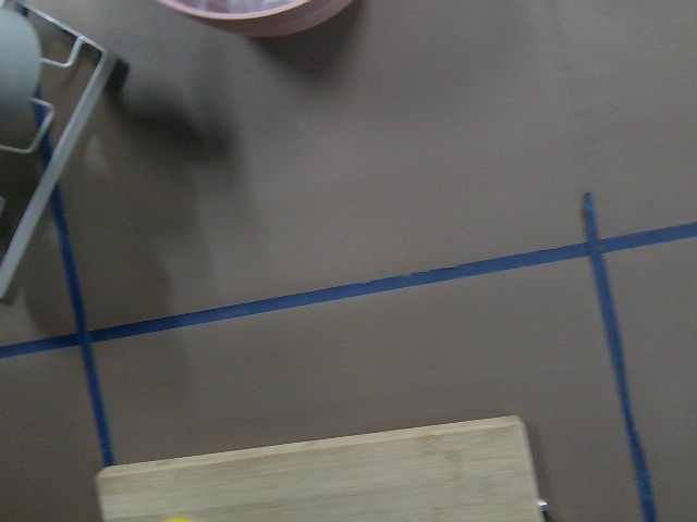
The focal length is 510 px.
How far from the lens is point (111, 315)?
0.408 meters

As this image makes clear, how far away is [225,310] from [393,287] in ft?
0.433

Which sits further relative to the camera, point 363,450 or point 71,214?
point 71,214

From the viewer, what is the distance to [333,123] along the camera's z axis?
1.255 feet

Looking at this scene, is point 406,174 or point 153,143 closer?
point 406,174

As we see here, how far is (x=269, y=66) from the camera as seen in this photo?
0.388 m

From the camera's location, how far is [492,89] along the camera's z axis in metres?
0.367

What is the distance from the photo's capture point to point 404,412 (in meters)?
0.379

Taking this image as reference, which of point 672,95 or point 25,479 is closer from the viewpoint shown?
point 672,95

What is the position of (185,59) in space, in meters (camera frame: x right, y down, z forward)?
(-0.128, -0.161, 0.397)

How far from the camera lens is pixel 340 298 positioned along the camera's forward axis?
384mm

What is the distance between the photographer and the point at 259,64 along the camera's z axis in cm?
38.9

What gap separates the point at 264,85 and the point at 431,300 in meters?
0.208

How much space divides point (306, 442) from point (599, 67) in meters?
0.346

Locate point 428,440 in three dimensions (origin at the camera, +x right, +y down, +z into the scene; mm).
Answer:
(57, 127, 362)

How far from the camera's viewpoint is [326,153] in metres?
0.384

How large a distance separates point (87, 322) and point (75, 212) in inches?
3.54

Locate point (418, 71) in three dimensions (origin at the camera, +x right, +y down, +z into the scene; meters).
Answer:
(0.051, -0.142, 0.374)

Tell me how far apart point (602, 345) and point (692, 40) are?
222mm

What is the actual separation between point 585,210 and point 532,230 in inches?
1.54

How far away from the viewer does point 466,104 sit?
1.213 feet
